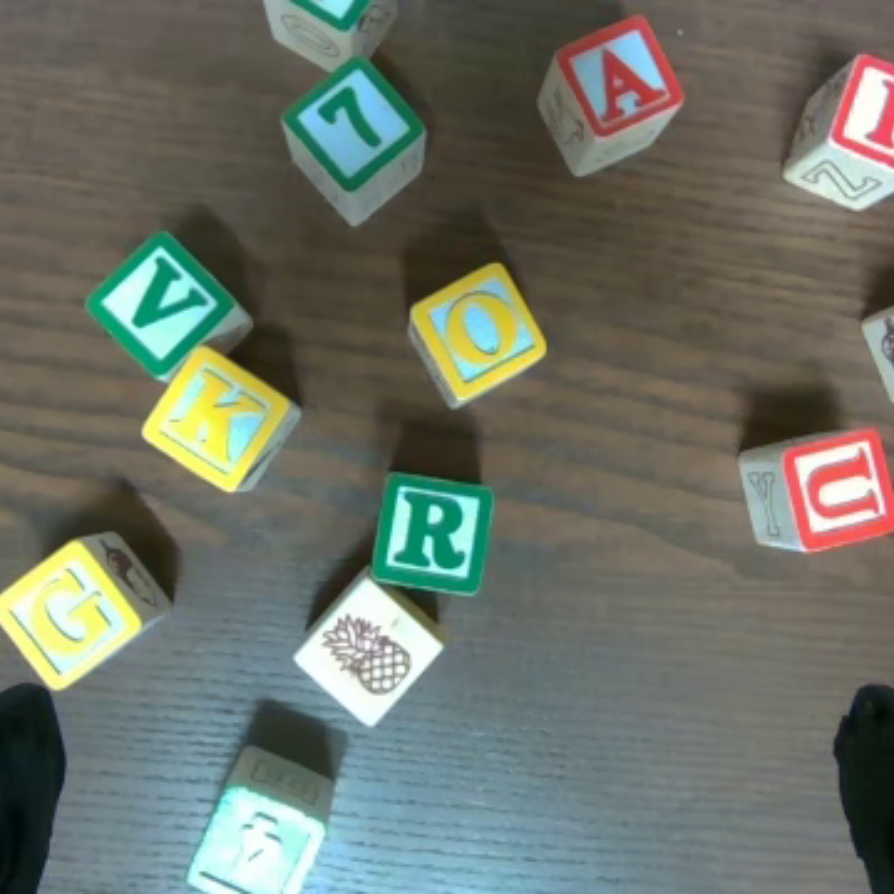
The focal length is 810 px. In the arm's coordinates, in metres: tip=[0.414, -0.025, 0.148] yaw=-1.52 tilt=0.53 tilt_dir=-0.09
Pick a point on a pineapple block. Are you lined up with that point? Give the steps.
Pineapple block: at (373, 644)
Going straight down, the gripper lands at: (402, 603)
Error right in the image ≈ -0.008 m
Error up in the image ≈ -0.012 m
Image right, in the arm's axes = (cos(yaw), sin(yaw)) = (cos(-1.52), sin(-1.52)) = (0.051, -0.999)
Image up, in the arm's axes = (-sin(yaw), cos(yaw)) = (0.999, 0.051)
Move = error right · image right + error up · image up = -0.008 · (0.051, -0.999) + (-0.012) · (0.999, 0.051) = (-0.012, 0.007) m
Target = tip + move = (0.414, -0.025) + (-0.012, 0.007) = (0.402, -0.018) m
Distance to move = √((-0.012)² + 0.007²) = 0.014 m
Lined up (within 0.02 m)? 0.014 < 0.02, so yes
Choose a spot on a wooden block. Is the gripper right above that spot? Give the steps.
Wooden block: at (85, 599)
Going straight down, the gripper lands at: (402, 603)
Error right in the image ≈ -0.085 m
Error up in the image ≈ 0.000 m
Image right, in the arm's axes = (cos(yaw), sin(yaw)) = (cos(-1.52), sin(-1.52)) = (0.051, -0.999)
Image up, in the arm's axes = (-sin(yaw), cos(yaw)) = (0.999, 0.051)
Move = error right · image right + error up · image up = -0.085 · (0.051, -0.999) + 0.000 · (0.999, 0.051) = (-0.004, 0.085) m
Target = tip + move = (0.414, -0.025) + (-0.004, 0.085) = (0.410, 0.060) m
Distance to move = √((-0.004)² + 0.085²) = 0.085 m
Lined up (within 0.02 m)? 0.085 ≥ 0.02, so no
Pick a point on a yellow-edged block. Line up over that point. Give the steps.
Yellow-edged block: at (478, 338)
Going straight down, the gripper lands at: (402, 603)
Error right in the image ≈ 0.020 m
Error up in the image ≈ 0.072 m
Image right, in the arm's axes = (cos(yaw), sin(yaw)) = (cos(-1.52), sin(-1.52)) = (0.051, -0.999)
Image up, in the arm's axes = (-sin(yaw), cos(yaw)) = (0.999, 0.051)
Move = error right · image right + error up · image up = 0.020 · (0.051, -0.999) + 0.072 · (0.999, 0.051) = (0.073, -0.016) m
Target = tip + move = (0.414, -0.025) + (0.073, -0.016) = (0.487, -0.041) m
Distance to move = √(0.073² + (-0.016)²) = 0.075 m
Lined up before the move (within 0.02 m)? 0.075 ≥ 0.02, so no
